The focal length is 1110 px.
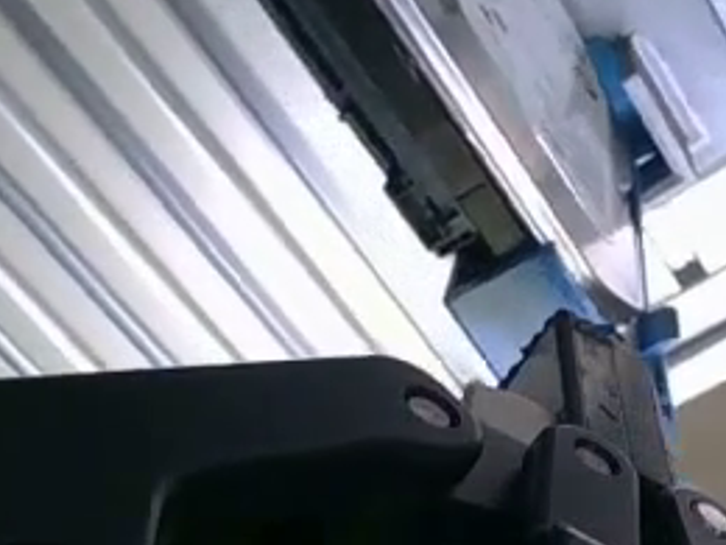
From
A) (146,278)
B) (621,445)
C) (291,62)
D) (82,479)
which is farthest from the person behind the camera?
(146,278)

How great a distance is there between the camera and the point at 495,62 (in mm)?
194

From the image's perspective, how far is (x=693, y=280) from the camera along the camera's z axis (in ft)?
1.13

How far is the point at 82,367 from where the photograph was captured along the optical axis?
1.289 ft

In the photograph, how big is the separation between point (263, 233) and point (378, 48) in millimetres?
196

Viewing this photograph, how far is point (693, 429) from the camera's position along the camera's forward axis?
4.194 ft

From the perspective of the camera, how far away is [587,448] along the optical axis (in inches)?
4.70

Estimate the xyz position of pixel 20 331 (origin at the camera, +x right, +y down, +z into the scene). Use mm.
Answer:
(-111, 21, 389)

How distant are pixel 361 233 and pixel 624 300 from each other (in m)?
0.18

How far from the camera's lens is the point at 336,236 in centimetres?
35.7

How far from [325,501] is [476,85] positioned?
0.297ft

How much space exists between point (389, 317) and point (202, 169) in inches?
2.88

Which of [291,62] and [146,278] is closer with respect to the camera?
[291,62]

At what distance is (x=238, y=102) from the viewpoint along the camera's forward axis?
343 millimetres

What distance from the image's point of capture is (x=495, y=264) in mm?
179

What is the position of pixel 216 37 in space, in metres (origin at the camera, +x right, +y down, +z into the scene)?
(-0.040, -0.065, 0.335)

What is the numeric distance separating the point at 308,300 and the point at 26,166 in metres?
0.09

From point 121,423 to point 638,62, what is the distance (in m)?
0.24

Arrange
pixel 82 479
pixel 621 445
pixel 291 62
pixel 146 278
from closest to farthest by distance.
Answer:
1. pixel 82 479
2. pixel 621 445
3. pixel 291 62
4. pixel 146 278

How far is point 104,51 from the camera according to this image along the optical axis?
343 millimetres

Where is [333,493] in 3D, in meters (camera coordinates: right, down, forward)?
(-0.003, 0.020, 0.101)

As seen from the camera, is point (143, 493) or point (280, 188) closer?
point (143, 493)
